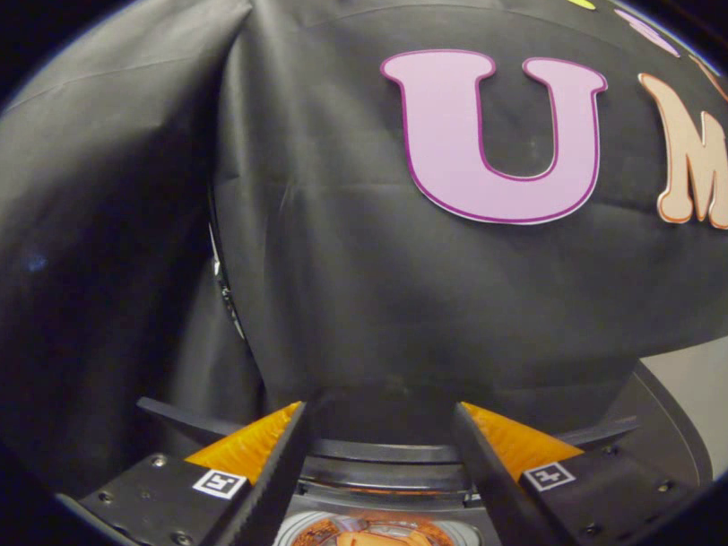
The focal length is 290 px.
(1) does pixel (489,166) sit closer to the lens than pixel (406,416) does
Answer in JSON.
Solution: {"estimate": true}
(2) dist pixel (406,416) to pixel (489,166)? Give it in inches. Roughly is fine. Answer in JSON.
Solution: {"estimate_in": 20}
(3) Please determine whether pixel (269,385) is closer to the camera than pixel (217,126). Answer in JSON.
Solution: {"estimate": false}
(4) Find the distance between pixel (306,94) and the camera. Give it in inches. Roughly is fine. Answer in JSON.
Solution: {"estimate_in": 13}
(5) Let me know the depth of pixel (408,74). Give it in inches. Roughly is fine. Answer in JSON.
Solution: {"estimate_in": 12}
